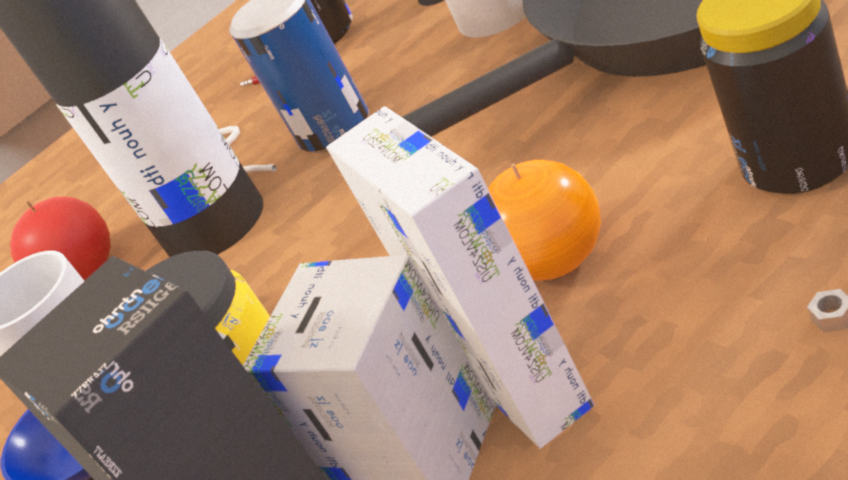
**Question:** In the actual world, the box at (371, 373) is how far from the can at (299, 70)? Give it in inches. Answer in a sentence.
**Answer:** The 3D distance between the box at (371, 373) and the can at (299, 70) comes to 15.8 inches.

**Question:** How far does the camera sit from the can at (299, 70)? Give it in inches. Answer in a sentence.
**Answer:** The estimated depth of the can at (299, 70) from the camera is 34.9 inches.

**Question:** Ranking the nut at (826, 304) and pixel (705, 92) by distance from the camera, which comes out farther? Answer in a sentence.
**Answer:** Comparing the nut at (826, 304) with pixel (705, 92), the object at greater depth is pixel (705, 92).

